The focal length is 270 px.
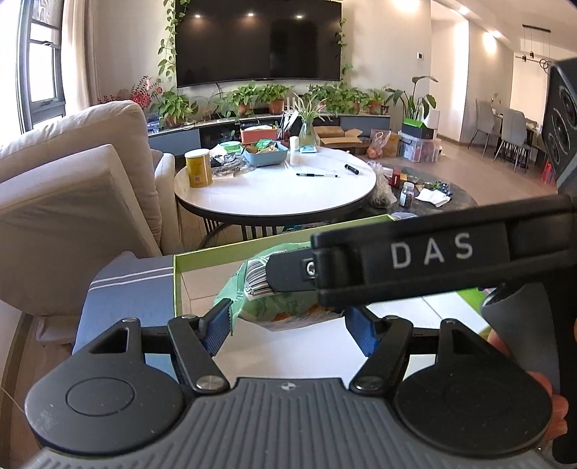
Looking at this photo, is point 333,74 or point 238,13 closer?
point 238,13

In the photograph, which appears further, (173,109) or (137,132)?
(173,109)

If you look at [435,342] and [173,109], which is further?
[173,109]

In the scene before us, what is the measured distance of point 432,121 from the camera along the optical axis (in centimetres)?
261.3

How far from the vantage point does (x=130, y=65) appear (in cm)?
164.6

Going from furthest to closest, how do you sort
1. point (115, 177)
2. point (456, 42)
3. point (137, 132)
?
point (456, 42), point (137, 132), point (115, 177)

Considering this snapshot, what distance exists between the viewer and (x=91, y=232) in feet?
1.262

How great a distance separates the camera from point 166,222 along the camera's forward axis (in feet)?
2.254

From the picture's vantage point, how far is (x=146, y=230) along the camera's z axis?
526mm

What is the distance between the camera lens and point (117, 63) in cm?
158.1

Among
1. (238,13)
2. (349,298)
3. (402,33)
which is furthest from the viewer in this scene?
(402,33)

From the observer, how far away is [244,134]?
3.873 feet

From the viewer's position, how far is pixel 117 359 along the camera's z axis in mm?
62

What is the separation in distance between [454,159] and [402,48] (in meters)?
1.526

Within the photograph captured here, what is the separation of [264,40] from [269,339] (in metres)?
2.554

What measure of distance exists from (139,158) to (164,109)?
1.837 meters

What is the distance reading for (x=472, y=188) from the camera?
6.982 ft

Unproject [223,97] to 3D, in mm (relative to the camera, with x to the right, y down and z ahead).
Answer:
(-588, -1292, 2135)

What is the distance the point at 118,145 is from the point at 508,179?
3.781 metres

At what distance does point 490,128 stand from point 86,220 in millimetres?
4850

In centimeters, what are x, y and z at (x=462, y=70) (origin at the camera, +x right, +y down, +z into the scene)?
(265.5, -260.5, 286.3)

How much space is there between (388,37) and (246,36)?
5.374 ft

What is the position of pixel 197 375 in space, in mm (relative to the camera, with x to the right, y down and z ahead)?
(-24, 36, 63)
